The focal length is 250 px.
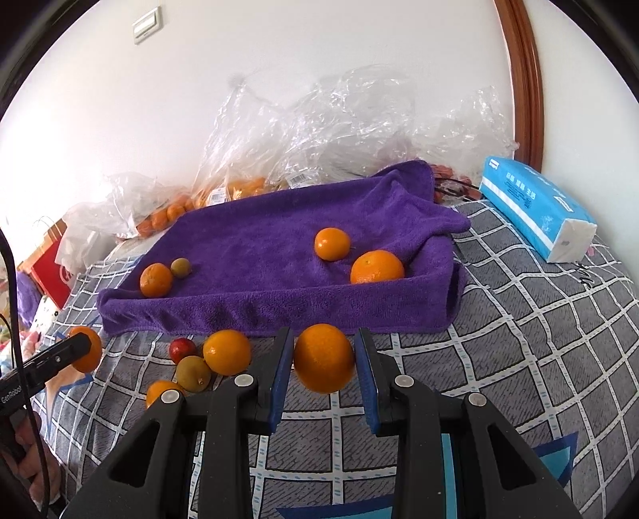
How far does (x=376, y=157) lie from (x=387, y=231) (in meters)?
0.140

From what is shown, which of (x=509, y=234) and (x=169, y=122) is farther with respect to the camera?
(x=169, y=122)

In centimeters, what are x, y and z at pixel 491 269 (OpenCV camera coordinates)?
(15.4, -0.2, 18.9)

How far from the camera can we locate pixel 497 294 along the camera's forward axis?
166 millimetres

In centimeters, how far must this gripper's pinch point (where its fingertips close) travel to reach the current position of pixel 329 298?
3.5

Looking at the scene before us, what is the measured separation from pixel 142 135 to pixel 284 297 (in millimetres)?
594

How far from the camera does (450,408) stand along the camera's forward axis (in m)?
0.066

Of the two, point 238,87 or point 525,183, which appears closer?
point 525,183

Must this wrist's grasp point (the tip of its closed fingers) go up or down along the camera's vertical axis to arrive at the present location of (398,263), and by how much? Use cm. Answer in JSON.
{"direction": "up", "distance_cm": 4.3}

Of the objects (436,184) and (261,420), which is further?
(436,184)

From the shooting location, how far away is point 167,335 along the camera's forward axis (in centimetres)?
19.2

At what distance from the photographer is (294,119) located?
0.352 meters

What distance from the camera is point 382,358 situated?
9.6 centimetres

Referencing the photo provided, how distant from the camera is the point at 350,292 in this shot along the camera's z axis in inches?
6.13

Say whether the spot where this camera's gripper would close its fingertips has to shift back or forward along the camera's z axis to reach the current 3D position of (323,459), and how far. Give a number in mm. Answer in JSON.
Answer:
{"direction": "back", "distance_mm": 25}

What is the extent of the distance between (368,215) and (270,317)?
182 millimetres

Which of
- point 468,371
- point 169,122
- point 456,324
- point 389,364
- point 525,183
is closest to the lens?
point 389,364

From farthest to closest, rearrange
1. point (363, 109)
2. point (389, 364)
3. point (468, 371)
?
point (363, 109) → point (468, 371) → point (389, 364)

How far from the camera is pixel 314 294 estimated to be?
159 millimetres

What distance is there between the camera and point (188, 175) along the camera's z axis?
1.550ft

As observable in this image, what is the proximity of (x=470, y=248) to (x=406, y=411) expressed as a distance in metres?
0.208

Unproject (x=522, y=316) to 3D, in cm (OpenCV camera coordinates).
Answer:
(14.9, 3.3, 13.8)

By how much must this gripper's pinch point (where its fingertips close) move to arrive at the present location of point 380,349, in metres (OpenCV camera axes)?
(0.036, 0.015, 0.025)

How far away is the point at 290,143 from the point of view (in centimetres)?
36.0

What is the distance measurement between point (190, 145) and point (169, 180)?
0.109 m

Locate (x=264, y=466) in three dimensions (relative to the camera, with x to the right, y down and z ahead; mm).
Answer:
(-33, 108, 102)

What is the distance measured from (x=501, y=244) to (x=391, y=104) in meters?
0.208
